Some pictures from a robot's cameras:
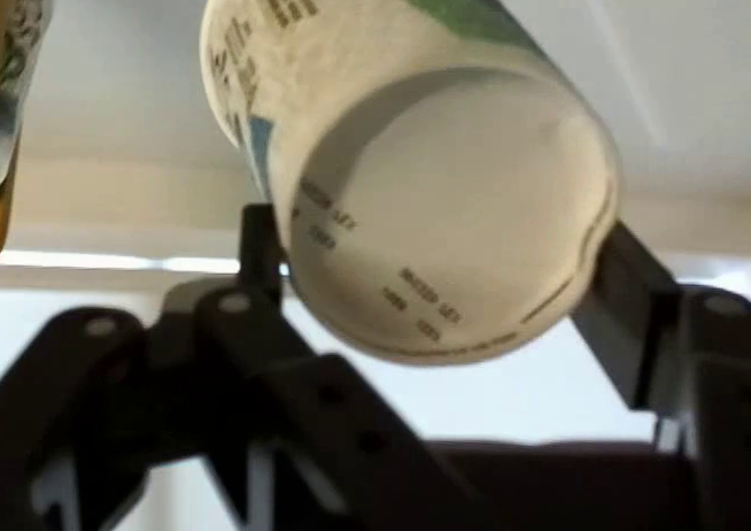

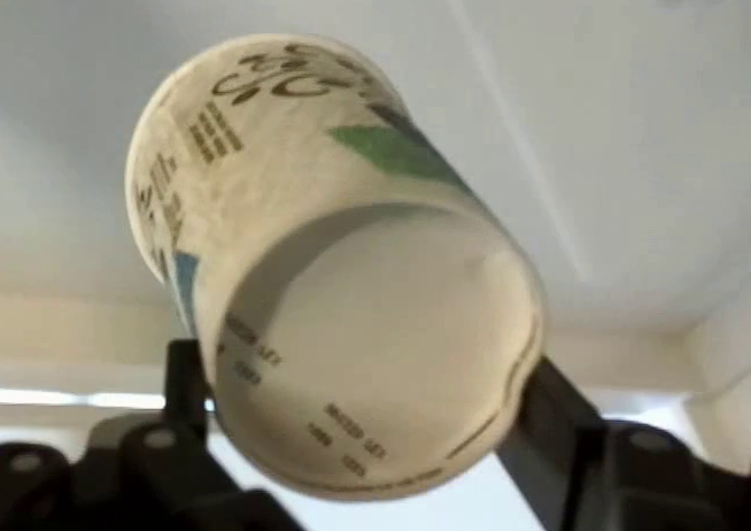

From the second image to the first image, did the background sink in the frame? no
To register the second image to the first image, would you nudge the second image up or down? up
